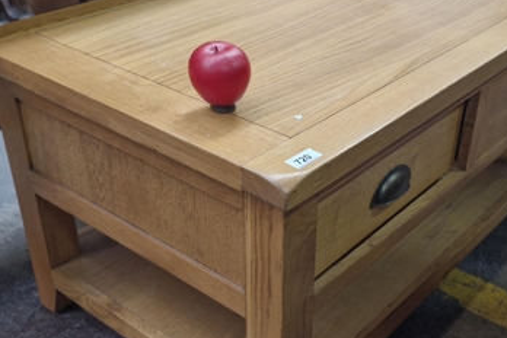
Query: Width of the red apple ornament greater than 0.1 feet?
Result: yes
